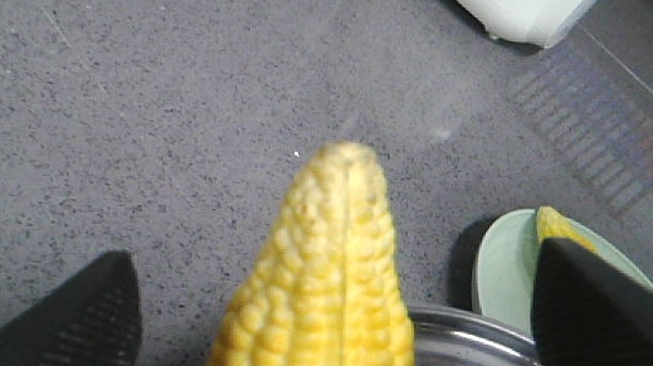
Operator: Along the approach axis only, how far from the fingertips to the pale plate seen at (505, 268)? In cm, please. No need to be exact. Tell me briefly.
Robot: 25 centimetres more.
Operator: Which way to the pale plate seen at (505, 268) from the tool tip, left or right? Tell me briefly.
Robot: Right, as far as I can tell.
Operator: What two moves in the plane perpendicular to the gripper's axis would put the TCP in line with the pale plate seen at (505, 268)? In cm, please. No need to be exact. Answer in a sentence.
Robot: Shift 12 centimetres to the right and 17 centimetres down.
